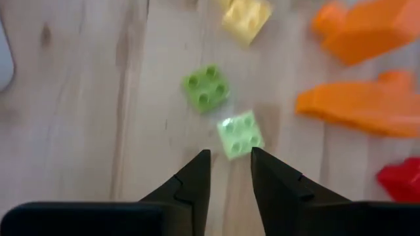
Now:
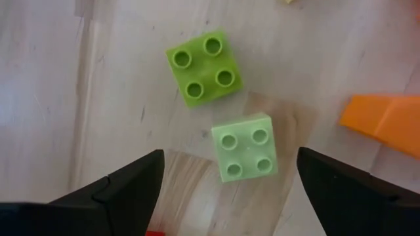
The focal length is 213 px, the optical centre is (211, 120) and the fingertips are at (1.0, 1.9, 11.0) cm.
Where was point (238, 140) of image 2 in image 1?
[236, 126]
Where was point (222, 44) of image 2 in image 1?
[216, 70]
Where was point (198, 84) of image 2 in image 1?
[205, 94]
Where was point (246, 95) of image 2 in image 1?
[233, 102]
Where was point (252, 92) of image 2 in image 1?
[237, 99]
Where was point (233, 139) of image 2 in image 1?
[232, 126]
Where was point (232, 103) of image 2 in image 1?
[226, 108]
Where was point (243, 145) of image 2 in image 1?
[239, 129]
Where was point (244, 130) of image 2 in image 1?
[238, 119]
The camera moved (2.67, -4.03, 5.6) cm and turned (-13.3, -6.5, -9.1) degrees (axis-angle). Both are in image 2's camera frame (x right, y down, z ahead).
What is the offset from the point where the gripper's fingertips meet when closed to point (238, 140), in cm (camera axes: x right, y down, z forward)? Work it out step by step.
Match in image 1: (236, 126)
Lens distortion: small
With the camera's turn undone = (236, 126) rotated by (13.3, 6.5, 9.1) degrees = (264, 82)
Parallax in y = 82 - 140 = -58 px
Pixels from centre = 82 - 120 = -38 px
Depth = (focal length * move down - pixels from centre * move ahead) / parallax = (213 * (-4.03) - (-38) * 5.6) / (-58) = (-858.39 - (-212.8)) / (-58) = -645.59 / (-58) = 11.1 cm
Right of the camera = (x - centre x) * depth / focal length = (238 - 211) * 11.1 / 213 = 1.4 cm
Down from the camera = (y - centre y) * depth / focal length = (140 - 120) * 11.1 / 213 = 1.0 cm
From the fingertips = (right, down, depth) - fingertips = (1.4, 1.0, 11.1) - (1.0, 1.9, 11.0) = (0.4, -0.9, 0.1) cm
Between the fingers? yes
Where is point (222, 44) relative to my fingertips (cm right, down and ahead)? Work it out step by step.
Match in image 1: (216, 70)
Lens distortion: small
With the camera's turn undone = (216, 70) rotated by (13.3, 6.5, 9.1) degrees = (255, 17)
Parallax in x = 255 - 222 = 33 px
Pixels from centre = 255 - 211 = 44 px
Depth = (focal length * move right - pixels from centre * move ahead) / parallax = (213 * 2.67 - 44 * 5.6) / 33 = (568.71 - 246.4) / 33 = 322.31 / 33 = 9.8 cm
Right of the camera = (x - centre x) * depth / focal length = (222 - 211) * 9.8 / 213 = 0.5 cm
Down from the camera = (y - centre y) * depth / focal length = (44 - 120) * 9.8 / 213 = -3.5 cm
From the fingertips = (right, down, depth) - fingertips = (0.5, -3.5, 9.8) - (1.0, 1.9, 11.0) = (-0.5, -5.4, -1.2) cm
Between the fingers? no
